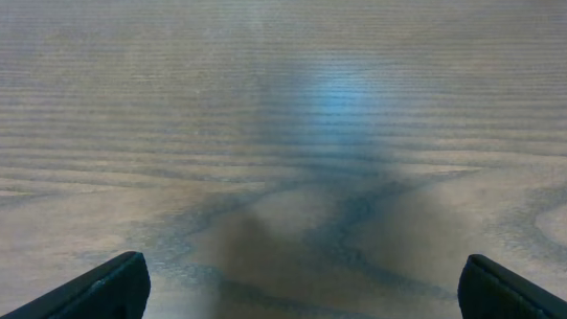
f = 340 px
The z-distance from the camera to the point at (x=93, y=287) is 76 mm.
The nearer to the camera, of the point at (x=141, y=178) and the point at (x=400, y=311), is the point at (x=400, y=311).
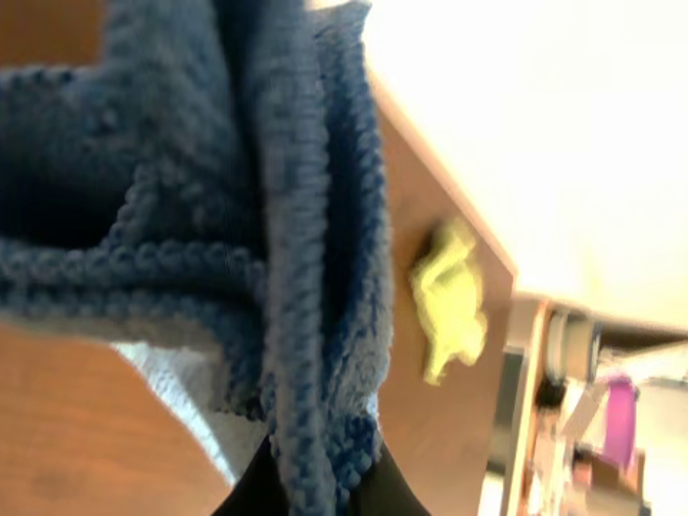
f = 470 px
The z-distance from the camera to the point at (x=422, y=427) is 599 mm.
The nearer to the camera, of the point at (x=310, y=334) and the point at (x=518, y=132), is the point at (x=310, y=334).
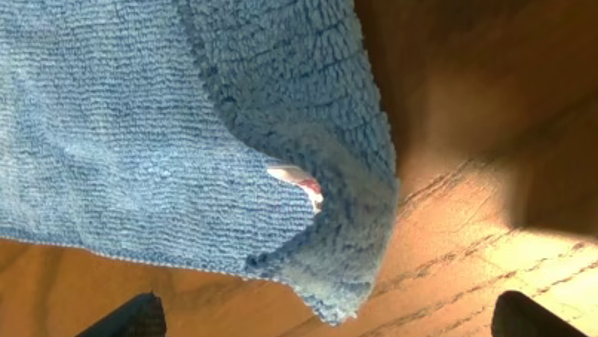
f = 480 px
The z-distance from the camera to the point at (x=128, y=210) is 155 mm.
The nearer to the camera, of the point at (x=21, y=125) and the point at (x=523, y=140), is the point at (x=523, y=140).
